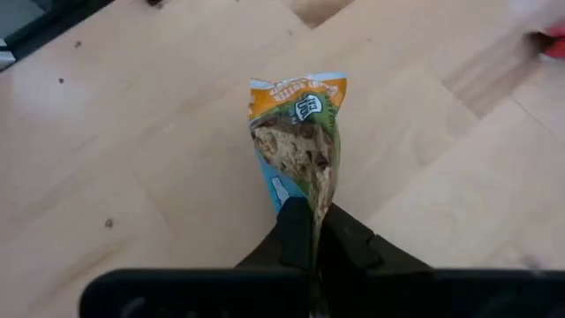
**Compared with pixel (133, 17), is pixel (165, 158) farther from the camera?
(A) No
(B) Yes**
A

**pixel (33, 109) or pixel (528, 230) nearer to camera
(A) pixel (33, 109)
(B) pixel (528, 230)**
B

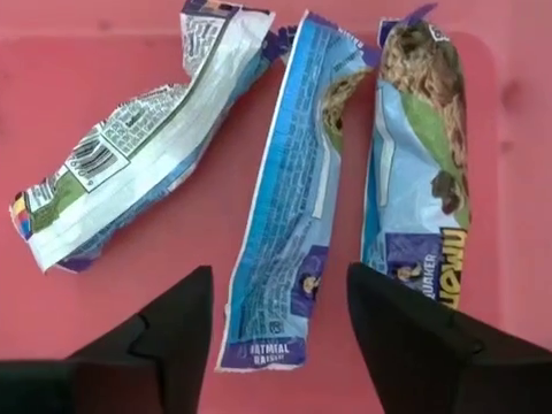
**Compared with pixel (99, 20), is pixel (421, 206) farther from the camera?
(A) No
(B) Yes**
A

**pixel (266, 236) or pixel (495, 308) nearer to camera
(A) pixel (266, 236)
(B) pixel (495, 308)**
A

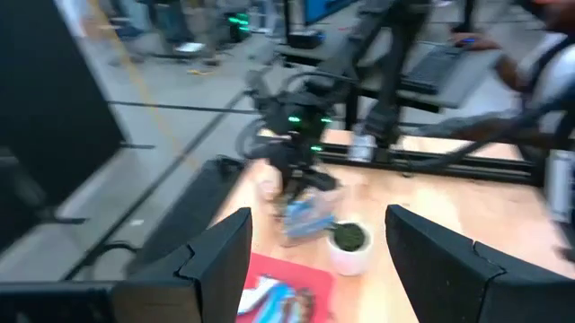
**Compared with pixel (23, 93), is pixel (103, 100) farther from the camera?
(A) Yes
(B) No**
A

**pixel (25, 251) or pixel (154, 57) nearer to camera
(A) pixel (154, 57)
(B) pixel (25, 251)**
B

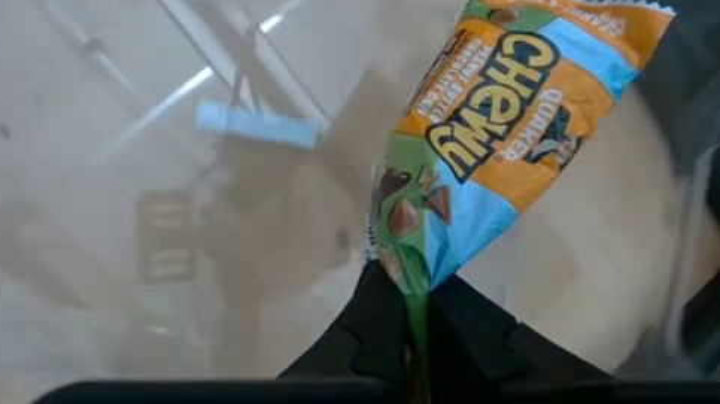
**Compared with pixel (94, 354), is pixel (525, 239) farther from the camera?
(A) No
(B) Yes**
B

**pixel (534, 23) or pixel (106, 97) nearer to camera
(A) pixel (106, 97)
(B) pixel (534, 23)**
B

